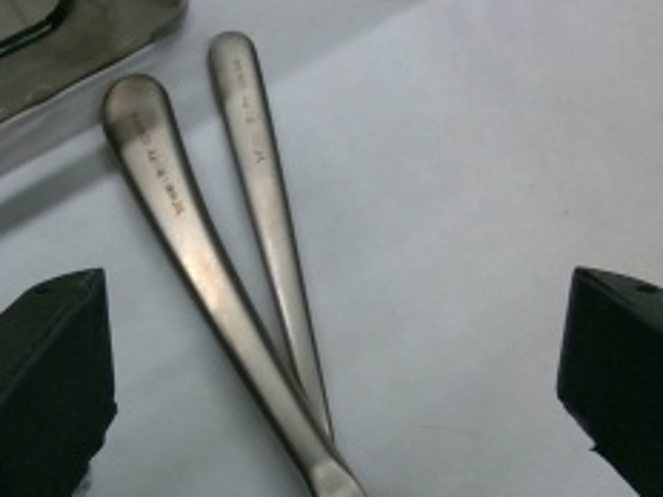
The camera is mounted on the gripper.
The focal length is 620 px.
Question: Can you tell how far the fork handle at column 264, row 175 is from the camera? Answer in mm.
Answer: 162mm.

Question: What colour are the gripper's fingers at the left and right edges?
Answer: Black

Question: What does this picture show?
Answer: Two metal utensil handles lie crossing each other on a pale surface, seen between the dark fingers of a gripper.

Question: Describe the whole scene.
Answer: Two silvery metal handles with rounded ends and small markings rest on a plain whitish surface, converging toward the bottom of the view. Part of a greyish, translucent-looking object sits in the top left corner. Dark gripper fingers show at the left and right edges.

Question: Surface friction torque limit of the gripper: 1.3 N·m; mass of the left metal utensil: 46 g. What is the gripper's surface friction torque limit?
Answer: 1.3 N·m

